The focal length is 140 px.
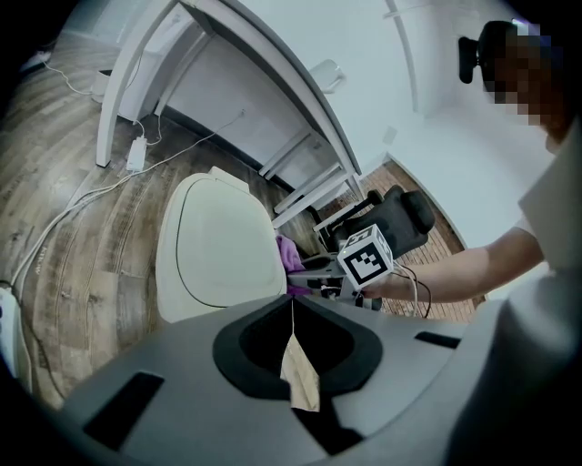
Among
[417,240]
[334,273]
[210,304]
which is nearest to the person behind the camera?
[210,304]

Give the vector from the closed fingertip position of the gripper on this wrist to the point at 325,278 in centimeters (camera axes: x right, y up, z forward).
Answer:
(5.1, -3.6, 11.6)

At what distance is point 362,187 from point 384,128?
82.3 centimetres

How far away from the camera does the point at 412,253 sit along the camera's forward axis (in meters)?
1.21

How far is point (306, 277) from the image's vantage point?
0.801ft

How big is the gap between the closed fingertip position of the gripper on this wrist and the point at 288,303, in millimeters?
17

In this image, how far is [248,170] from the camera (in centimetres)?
129.8

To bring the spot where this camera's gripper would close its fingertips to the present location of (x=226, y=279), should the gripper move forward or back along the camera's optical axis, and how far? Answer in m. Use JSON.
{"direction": "forward", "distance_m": 0.054}

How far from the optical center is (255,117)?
0.97m

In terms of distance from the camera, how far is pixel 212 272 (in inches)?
6.06

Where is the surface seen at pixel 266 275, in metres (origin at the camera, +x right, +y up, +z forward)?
(-0.041, -0.081, 0.223)

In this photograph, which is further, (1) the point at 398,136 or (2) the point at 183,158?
(1) the point at 398,136

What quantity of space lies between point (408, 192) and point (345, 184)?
41.35 inches

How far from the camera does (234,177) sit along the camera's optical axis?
0.31 metres

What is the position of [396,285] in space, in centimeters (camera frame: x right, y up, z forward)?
(18.1, -10.0, 19.4)

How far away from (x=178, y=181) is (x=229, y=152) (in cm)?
73.1

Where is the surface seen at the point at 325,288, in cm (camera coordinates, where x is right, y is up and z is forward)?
(6.2, -11.2, 23.6)

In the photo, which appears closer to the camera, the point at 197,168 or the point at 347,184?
the point at 197,168

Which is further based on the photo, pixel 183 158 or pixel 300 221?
pixel 300 221

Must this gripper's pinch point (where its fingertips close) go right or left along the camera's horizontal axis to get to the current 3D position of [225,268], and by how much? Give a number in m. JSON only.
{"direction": "left", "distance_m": 0.096}

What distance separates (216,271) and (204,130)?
4.331 feet

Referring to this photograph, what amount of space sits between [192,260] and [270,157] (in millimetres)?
1449

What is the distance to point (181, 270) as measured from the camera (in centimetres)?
12.7

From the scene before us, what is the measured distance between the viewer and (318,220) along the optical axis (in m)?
2.04

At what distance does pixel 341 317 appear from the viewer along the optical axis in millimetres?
67

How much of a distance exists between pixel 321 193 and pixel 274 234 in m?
0.67

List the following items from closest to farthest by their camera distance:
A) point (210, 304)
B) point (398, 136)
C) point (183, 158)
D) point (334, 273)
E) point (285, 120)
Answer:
point (210, 304) < point (334, 273) < point (183, 158) < point (285, 120) < point (398, 136)
